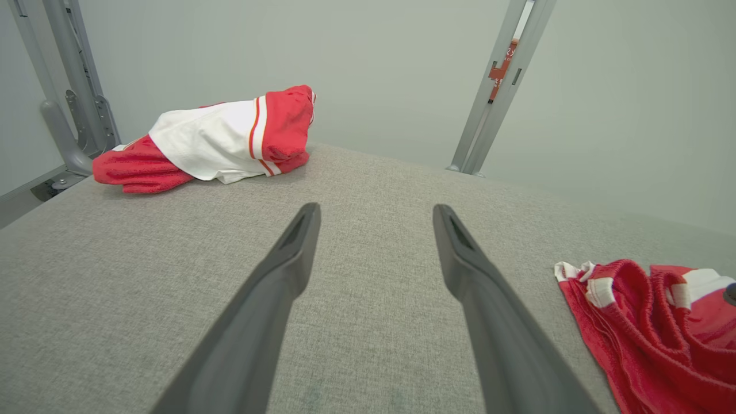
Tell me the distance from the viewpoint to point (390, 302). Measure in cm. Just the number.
21
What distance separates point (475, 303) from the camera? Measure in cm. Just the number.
7
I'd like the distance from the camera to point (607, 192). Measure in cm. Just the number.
73
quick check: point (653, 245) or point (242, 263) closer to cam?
point (242, 263)
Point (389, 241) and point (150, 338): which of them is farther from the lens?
point (389, 241)
